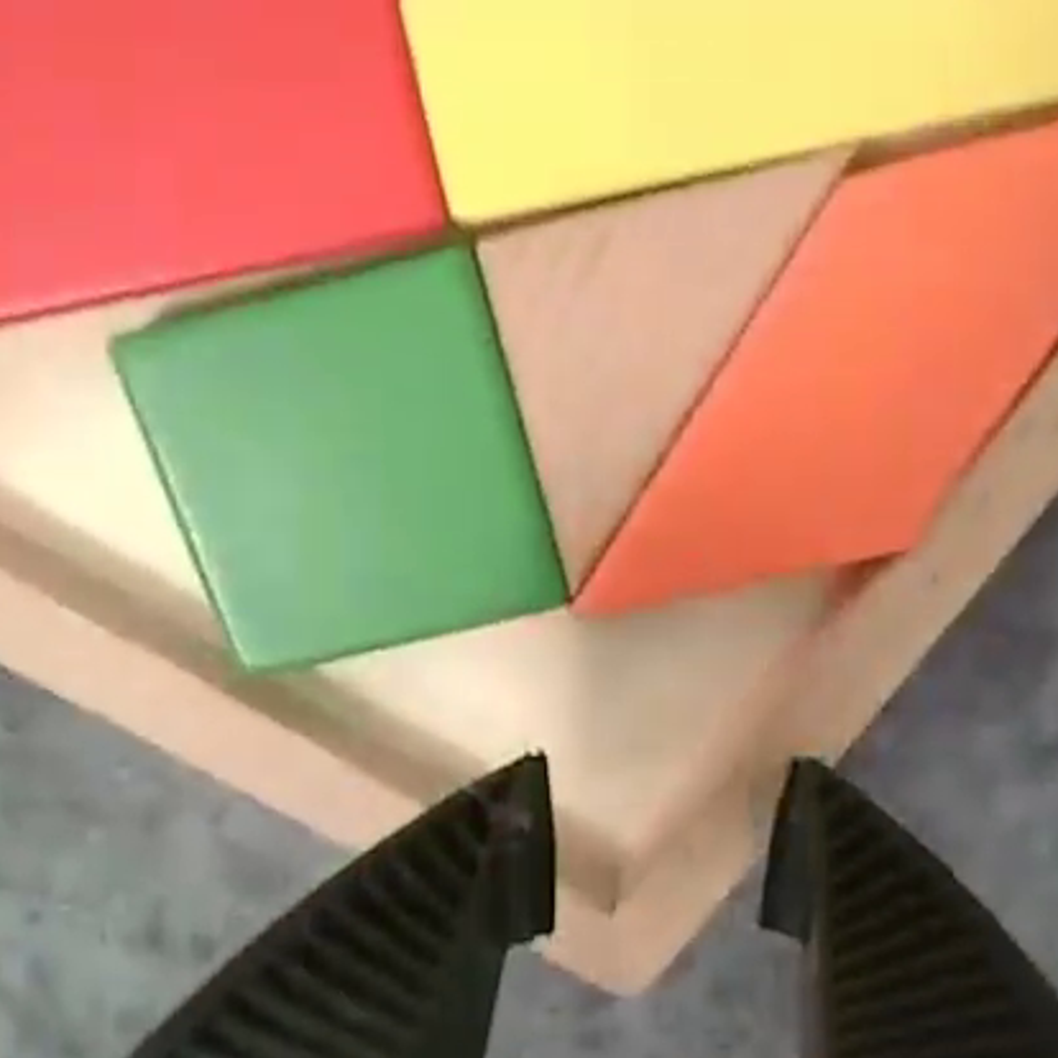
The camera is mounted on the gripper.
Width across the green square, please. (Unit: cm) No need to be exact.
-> 4 centimeters
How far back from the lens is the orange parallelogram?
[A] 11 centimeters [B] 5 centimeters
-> [A] 11 centimeters
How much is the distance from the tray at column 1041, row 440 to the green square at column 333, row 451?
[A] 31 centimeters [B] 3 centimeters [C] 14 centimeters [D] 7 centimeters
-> [D] 7 centimeters
